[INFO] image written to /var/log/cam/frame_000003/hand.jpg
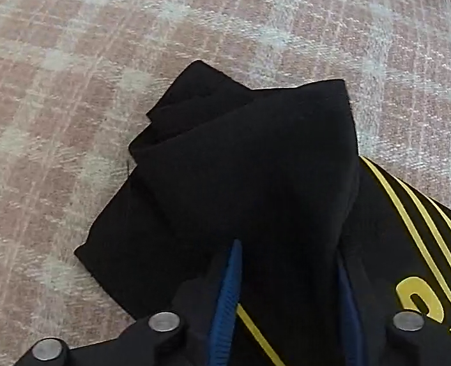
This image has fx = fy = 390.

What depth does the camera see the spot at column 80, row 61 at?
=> Looking through the camera, the spot at column 80, row 61 is about 15.2 cm away.
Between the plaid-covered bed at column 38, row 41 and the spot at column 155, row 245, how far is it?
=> A string stretched from the spot at column 155, row 245 to the plaid-covered bed at column 38, row 41 would measure 10.7 cm.
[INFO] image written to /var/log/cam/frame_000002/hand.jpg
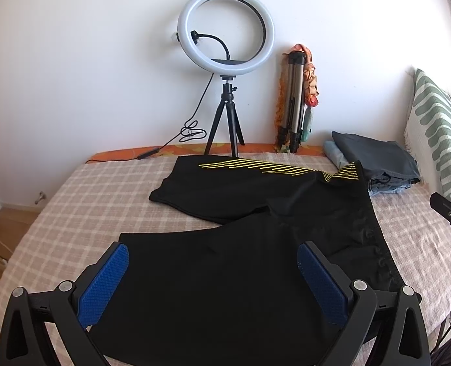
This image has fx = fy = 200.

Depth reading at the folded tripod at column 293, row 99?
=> As far as I can tell, the folded tripod at column 293, row 99 is 49.4 cm from the camera.
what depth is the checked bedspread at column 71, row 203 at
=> The picture puts the checked bedspread at column 71, row 203 at a depth of 37.9 cm.
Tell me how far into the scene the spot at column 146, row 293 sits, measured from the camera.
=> The spot at column 146, row 293 is at a depth of 22.2 cm.
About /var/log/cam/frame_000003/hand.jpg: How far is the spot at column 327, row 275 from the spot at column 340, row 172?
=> Measured point to point, the spot at column 327, row 275 and the spot at column 340, row 172 are 3.2 cm apart.
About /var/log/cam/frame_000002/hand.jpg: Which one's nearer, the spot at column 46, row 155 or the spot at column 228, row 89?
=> Between the spot at column 46, row 155 and the spot at column 228, row 89, the one that comes first in depth is the spot at column 228, row 89.
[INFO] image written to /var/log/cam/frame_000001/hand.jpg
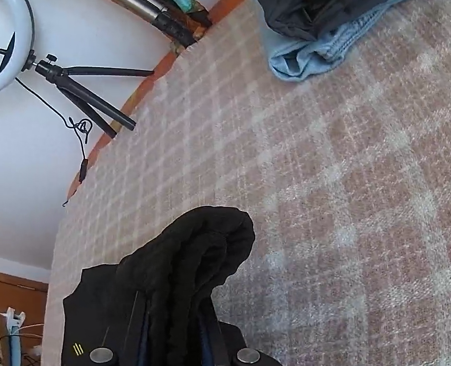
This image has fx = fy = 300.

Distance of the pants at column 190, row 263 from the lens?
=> Measured from the camera, the pants at column 190, row 263 are 9.9 cm away.
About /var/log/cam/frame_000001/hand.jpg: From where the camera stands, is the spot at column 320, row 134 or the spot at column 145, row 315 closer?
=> Between the spot at column 145, row 315 and the spot at column 320, row 134, the nearer to the camera turns out to be the spot at column 145, row 315.
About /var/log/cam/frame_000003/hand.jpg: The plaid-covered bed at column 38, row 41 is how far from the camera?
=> Seen from the camera, the plaid-covered bed at column 38, row 41 lies at a depth of 15.6 cm.
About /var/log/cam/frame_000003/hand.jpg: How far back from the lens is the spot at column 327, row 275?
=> The camera sees the spot at column 327, row 275 at a depth of 11.3 cm.
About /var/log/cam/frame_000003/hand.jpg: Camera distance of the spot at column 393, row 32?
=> The distance between the lens and the spot at column 393, row 32 is 17.0 cm.
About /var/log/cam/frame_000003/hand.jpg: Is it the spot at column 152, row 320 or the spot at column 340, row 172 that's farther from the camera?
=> From the camera's viewpoint, the farther of the spot at column 152, row 320 and the spot at column 340, row 172 is the spot at column 340, row 172.
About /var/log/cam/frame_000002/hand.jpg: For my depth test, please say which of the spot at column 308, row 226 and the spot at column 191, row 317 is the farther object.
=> Of the spot at column 308, row 226 and the spot at column 191, row 317, the camera is farther from the spot at column 308, row 226.
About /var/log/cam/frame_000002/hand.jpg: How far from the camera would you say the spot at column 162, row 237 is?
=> In camera coordinates, the spot at column 162, row 237 has a depth of 29.8 cm.
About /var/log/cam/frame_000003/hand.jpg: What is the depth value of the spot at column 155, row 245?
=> The picture puts the spot at column 155, row 245 at a depth of 12.6 cm.
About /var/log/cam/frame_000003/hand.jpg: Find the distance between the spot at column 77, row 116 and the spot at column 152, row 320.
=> Measured in 3D, the distance from the spot at column 77, row 116 to the spot at column 152, row 320 is 9.2 cm.
